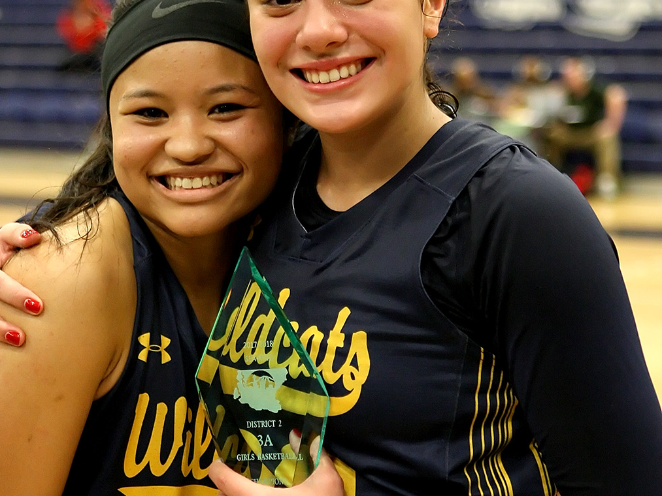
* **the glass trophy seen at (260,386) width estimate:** 0.1 meters
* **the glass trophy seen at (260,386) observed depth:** 1.7 meters
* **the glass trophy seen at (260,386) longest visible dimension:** 0.2 meters
